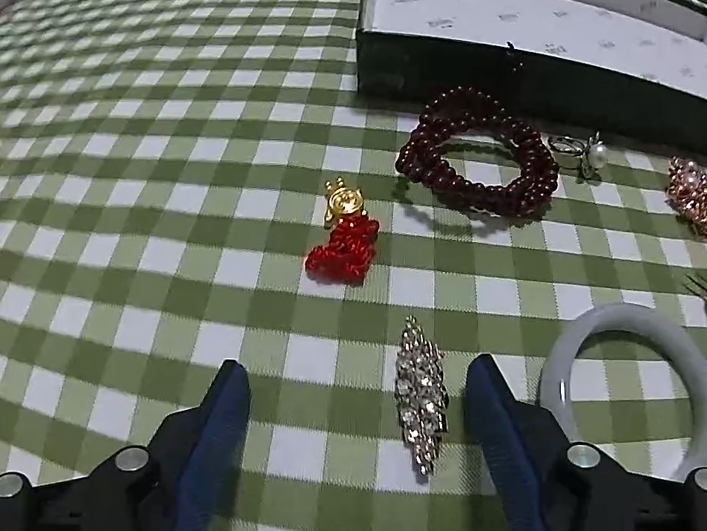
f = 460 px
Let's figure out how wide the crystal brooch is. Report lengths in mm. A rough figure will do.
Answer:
15 mm.
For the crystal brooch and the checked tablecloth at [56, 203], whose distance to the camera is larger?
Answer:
The checked tablecloth.
